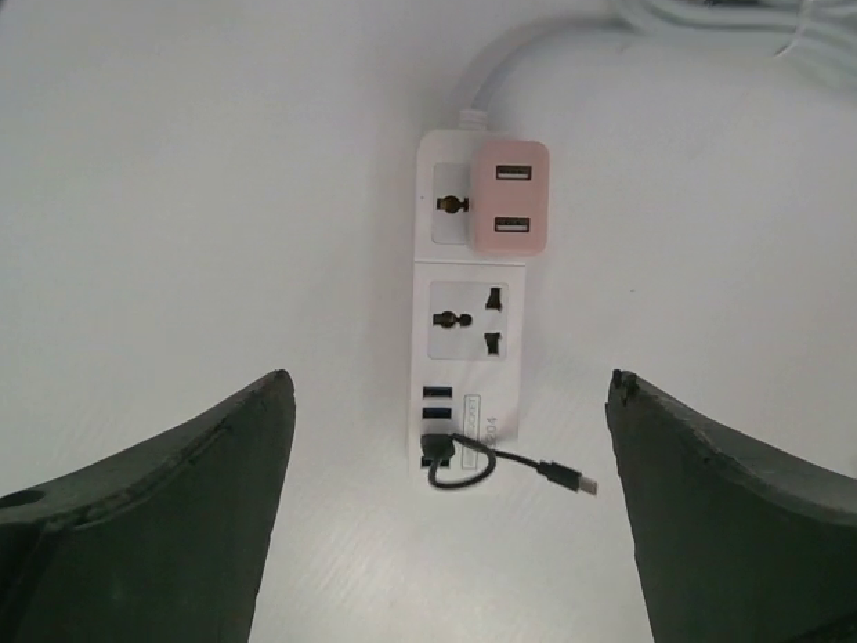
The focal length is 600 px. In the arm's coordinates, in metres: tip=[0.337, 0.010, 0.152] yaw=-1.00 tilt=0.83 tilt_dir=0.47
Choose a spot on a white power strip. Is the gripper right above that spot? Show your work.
White power strip: pixel (467, 284)
Spot straight below the gripper: (426, 340)
Offset right in the image ≈ 0.019 m
Offset up in the image ≈ 0.024 m
Image right, in the arm's axes = (cos(yaw), sin(yaw)) = (cos(-1.00), sin(-1.00)) = (0.540, -0.841)
Image up, in the arm's axes = (-sin(yaw), cos(yaw)) = (0.841, 0.540)
Move = offset right × image right + offset up × image up = 0.019 × (0.540, -0.841) + 0.024 × (0.841, 0.540) = (0.030, -0.003) m
Target = tip + move = (0.337, 0.010) + (0.030, -0.003) = (0.367, 0.007) m
Length of the move = √(0.030² + (-0.003)²) = 0.030 m
Lined up (within 0.02 m)? 0.030 ≥ 0.02, so no
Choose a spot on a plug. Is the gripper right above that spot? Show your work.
Plug: pixel (512, 162)
Spot straight below the gripper: (426, 340)
Offset right in the image ≈ 0.028 m
Offset up in the image ≈ 0.066 m
Image right, in the arm's axes = (cos(yaw), sin(yaw)) = (cos(-1.00), sin(-1.00)) = (0.540, -0.841)
Image up, in the arm's axes = (-sin(yaw), cos(yaw)) = (0.841, 0.540)
Move = offset right × image right + offset up × image up = 0.028 × (0.540, -0.841) + 0.066 × (0.841, 0.540) = (0.071, 0.012) m
Target = tip + move = (0.337, 0.010) + (0.071, 0.012) = (0.408, 0.022) m
Length of the move = √(0.071² + 0.012²) = 0.072 m
Lined up (within 0.02 m)? 0.072 ≥ 0.02, so no
